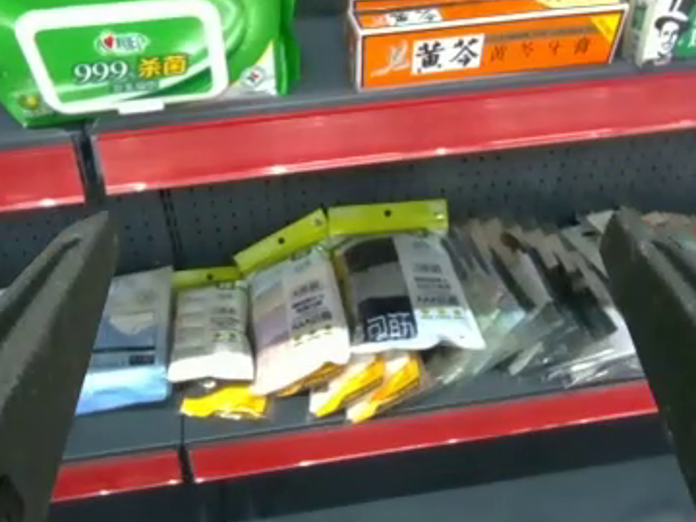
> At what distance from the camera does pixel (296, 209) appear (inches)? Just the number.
33.3
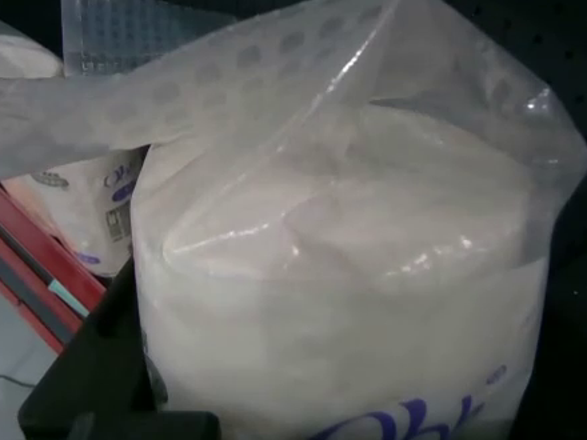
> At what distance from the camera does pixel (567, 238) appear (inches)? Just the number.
16.0
